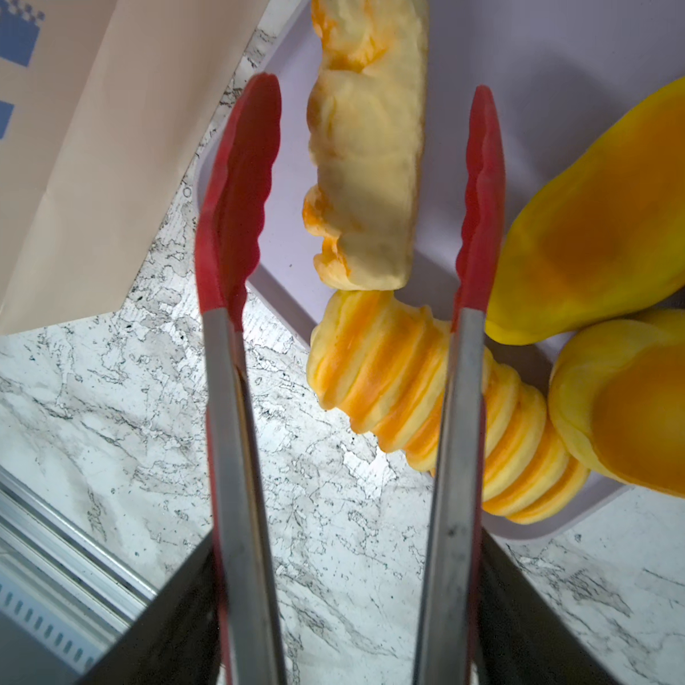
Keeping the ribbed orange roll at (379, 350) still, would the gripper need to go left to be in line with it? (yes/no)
No.

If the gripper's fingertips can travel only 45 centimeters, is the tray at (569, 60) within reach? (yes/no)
Yes.

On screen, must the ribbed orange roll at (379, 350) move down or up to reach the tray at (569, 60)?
up

